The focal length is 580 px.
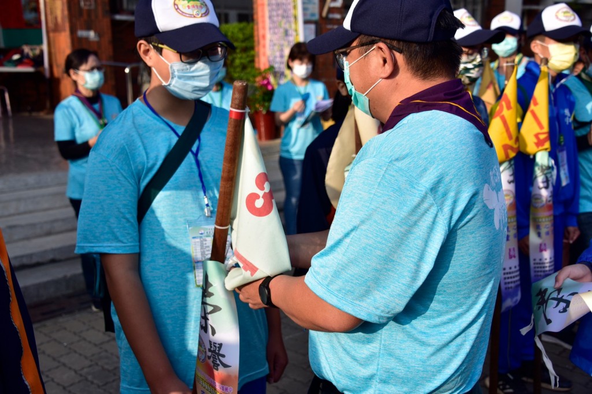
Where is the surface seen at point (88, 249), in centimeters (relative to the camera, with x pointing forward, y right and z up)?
(191, -68, -17)

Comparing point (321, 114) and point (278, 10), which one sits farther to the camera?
point (278, 10)

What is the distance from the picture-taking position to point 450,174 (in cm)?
133

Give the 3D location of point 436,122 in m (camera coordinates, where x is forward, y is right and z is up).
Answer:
(1.39, 0.33, 0.18)

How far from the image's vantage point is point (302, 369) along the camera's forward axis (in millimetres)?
4141

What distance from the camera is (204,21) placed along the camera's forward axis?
211cm

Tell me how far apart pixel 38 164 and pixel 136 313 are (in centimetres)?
664

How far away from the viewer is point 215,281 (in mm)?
1778

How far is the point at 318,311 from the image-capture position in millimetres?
1426

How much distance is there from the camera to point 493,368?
3.25 m

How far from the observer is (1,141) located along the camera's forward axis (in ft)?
31.8

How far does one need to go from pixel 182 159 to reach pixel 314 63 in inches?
189

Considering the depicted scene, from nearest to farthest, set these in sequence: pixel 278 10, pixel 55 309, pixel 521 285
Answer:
pixel 521 285 < pixel 55 309 < pixel 278 10

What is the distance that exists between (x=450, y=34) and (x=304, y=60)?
510 cm

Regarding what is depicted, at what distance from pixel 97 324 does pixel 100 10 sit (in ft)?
30.8

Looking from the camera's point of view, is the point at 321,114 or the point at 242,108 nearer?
the point at 242,108

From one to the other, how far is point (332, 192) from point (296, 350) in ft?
7.29

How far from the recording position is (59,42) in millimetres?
12531

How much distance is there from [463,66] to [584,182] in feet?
3.97

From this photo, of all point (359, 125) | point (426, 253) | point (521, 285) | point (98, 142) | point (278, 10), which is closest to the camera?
point (426, 253)

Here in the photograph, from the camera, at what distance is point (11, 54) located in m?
13.7

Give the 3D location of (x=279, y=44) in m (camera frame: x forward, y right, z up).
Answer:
(10.95, -0.31, 2.85)

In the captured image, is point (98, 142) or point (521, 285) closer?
point (98, 142)
